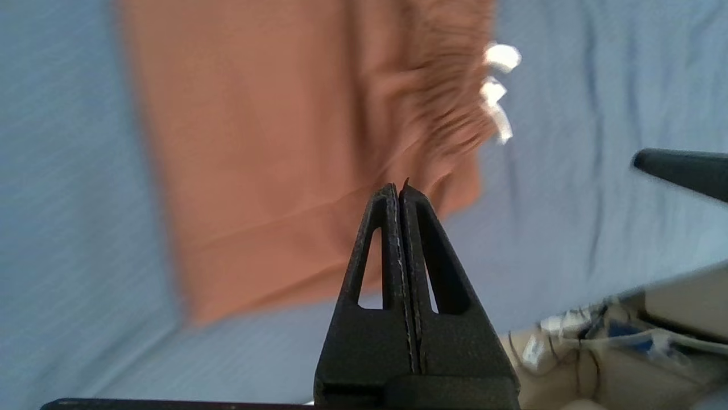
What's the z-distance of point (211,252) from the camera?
Roughly 255 mm from the viewpoint.

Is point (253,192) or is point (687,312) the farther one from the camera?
Looks like point (687,312).

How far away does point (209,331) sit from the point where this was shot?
It's 277 mm away.

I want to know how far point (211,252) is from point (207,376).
I get 103 mm.

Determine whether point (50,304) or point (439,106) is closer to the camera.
It's point (50,304).

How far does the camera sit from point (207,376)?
I'd estimate 282 mm.

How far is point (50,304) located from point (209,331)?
It's about 98 mm.

